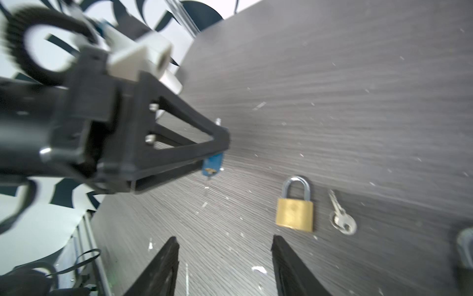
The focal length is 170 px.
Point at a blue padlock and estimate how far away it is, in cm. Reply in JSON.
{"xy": [212, 164], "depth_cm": 15.1}
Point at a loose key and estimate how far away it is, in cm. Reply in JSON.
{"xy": [343, 220], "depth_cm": 14.9}
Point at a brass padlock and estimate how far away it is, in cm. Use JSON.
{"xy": [294, 214], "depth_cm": 16.7}
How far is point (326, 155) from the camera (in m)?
0.183
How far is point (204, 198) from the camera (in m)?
0.260
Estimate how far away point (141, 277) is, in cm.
6.1
